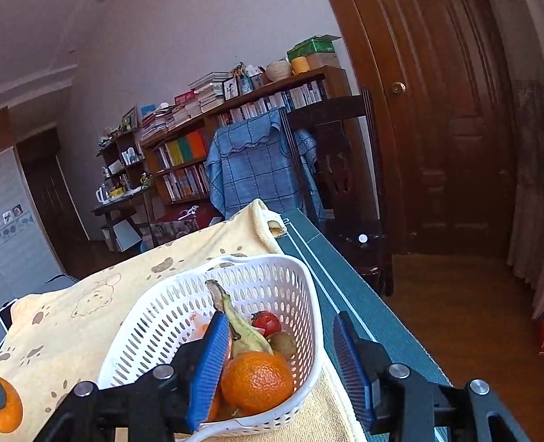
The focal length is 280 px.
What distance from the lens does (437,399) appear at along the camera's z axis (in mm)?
61

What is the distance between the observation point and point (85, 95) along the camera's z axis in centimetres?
281.1

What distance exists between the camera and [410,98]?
3.746 feet

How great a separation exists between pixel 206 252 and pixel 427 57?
4.276 feet

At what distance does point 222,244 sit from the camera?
1.458 feet

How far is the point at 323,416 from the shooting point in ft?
0.524

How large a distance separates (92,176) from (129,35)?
226.1 cm

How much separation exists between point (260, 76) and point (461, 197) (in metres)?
1.208

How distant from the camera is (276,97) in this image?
1358 mm

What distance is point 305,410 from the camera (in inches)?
6.66

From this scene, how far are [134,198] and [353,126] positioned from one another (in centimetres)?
172.7

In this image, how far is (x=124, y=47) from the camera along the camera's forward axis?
205.5cm

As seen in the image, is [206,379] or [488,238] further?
[488,238]

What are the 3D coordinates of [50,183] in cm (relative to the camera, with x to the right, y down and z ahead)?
(-424.8, -84.3, 409.6)

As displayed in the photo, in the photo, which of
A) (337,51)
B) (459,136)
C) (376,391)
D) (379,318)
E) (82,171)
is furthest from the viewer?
(82,171)

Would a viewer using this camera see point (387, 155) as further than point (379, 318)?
Yes

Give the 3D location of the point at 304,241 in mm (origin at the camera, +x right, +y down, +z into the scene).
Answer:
(50, 32, 428)

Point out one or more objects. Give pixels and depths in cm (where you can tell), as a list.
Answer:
- tomato (267, 322): 23.3 cm
- kiwi (284, 344): 20.8 cm
- bare green strip (354, 288): 29.3 cm
- wooden door (440, 111): 108.3 cm
- banana (239, 326): 16.5 cm
- held orange (7, 410)
